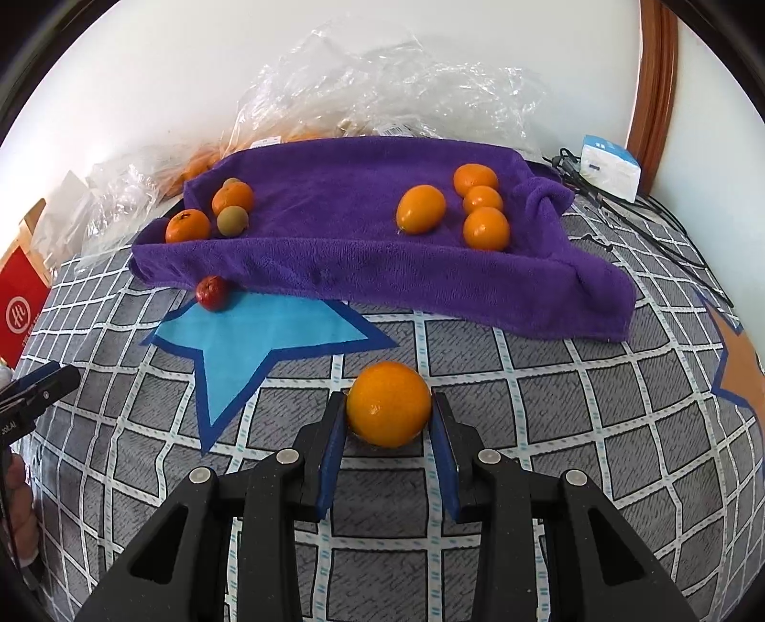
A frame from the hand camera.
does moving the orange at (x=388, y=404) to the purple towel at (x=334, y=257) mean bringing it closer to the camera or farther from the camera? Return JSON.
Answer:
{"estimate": "farther"}
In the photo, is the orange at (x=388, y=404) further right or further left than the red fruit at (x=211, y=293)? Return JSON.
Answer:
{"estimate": "right"}
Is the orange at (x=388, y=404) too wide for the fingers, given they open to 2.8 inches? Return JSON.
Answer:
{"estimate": false}
